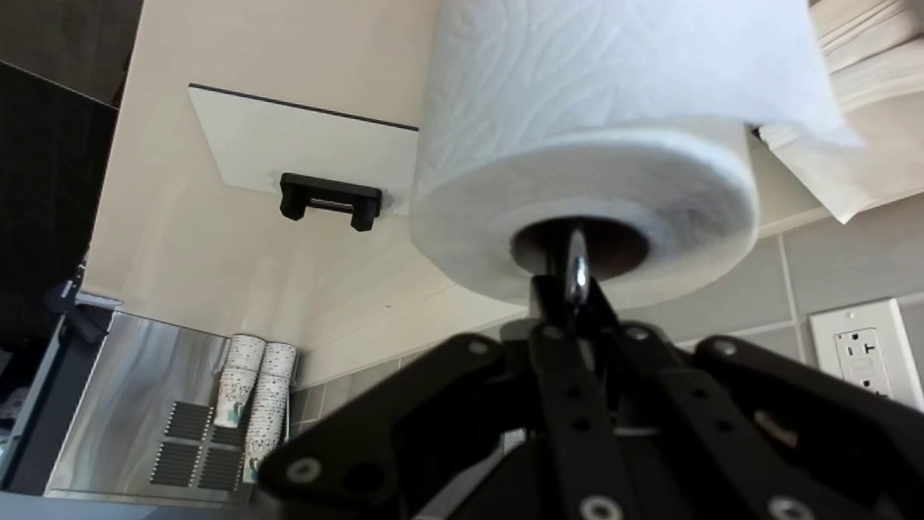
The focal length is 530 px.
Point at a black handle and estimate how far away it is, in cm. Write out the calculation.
Position in the image: (331, 195)
Opposite edges: (281, 195), (380, 211)
Size in the image = sqrt((380 - 281)^2 + (211 - 195)^2) = 100 px
Physical size: about 13.3 cm
Distance = focal length * physical size / size in the image = 530 * 13.3 / 100 = 70.5 cm
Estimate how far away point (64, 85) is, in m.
1.871
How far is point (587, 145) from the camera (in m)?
0.116
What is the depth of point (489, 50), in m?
0.135
